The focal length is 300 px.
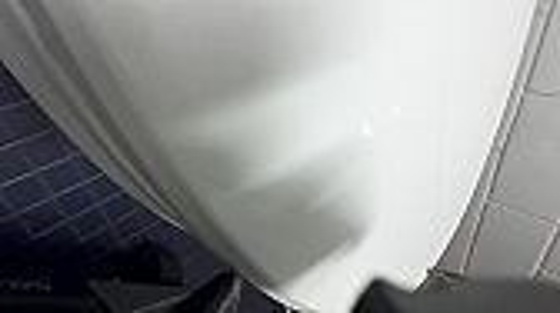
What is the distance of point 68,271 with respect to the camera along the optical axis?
1.816 ft

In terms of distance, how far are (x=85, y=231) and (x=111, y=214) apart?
0.170 ft

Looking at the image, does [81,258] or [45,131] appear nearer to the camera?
[45,131]

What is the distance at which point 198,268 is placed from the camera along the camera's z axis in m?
0.79

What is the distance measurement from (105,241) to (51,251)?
3.40 inches

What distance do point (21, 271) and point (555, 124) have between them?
0.79 m

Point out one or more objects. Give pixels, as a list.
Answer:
- glossy lid (318, 124)

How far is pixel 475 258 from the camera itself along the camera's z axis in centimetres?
48.0

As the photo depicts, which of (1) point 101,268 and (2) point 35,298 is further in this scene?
(1) point 101,268

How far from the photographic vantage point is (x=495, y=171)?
0.40 m

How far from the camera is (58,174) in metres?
0.50

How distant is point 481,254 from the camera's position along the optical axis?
1.533 feet

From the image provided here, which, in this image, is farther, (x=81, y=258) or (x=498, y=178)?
(x=81, y=258)

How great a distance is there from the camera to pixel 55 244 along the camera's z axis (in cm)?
52.4

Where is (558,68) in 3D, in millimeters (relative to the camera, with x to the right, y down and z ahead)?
(294, -101, 309)

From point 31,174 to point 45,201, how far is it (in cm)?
5.1

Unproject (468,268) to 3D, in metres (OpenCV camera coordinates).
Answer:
(0.321, 0.172, 0.496)

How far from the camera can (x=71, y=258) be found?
0.55m
